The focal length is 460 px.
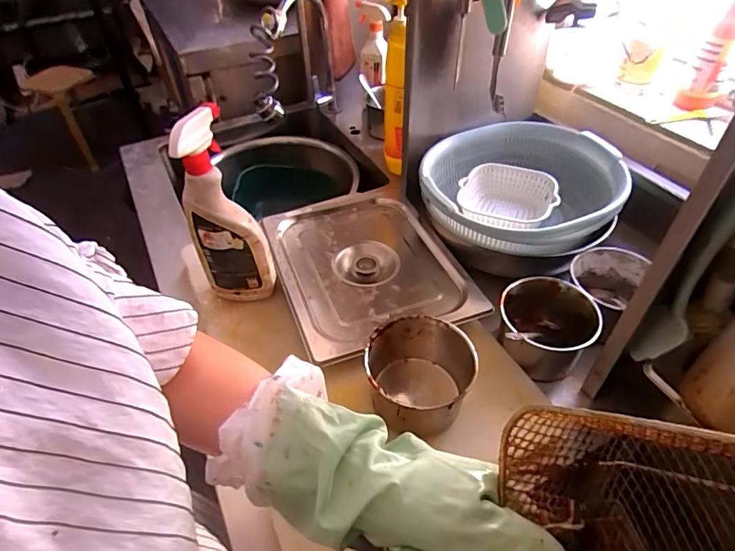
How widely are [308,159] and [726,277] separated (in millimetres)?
906

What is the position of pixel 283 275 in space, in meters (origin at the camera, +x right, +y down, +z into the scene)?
(-0.123, -0.001, 0.675)

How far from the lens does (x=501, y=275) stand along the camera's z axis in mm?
722

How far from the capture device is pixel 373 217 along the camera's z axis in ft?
2.635

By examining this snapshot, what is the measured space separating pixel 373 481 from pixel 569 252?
509 mm

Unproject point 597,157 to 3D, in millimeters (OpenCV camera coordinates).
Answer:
(386, -198, 774)

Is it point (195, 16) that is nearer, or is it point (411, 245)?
point (411, 245)

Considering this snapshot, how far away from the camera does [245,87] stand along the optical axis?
3.770ft

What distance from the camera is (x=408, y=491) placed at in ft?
0.851

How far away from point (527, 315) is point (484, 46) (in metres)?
0.423

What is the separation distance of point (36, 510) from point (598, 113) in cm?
98.6

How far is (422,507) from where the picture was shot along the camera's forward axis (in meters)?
0.253

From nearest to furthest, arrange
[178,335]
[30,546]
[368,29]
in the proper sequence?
[30,546] < [178,335] < [368,29]

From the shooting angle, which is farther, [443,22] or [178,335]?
[443,22]

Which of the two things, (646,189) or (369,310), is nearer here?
(369,310)

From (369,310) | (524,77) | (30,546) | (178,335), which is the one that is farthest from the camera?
(524,77)

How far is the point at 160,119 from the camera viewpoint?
7.073ft

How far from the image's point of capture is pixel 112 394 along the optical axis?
21.4 cm

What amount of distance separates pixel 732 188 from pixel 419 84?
1.552ft

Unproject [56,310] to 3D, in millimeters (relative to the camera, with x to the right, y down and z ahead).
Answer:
(-137, 16, 203)

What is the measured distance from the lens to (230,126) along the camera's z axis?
113.8 cm

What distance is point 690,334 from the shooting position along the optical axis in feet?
1.572

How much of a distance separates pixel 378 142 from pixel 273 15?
32.9 centimetres
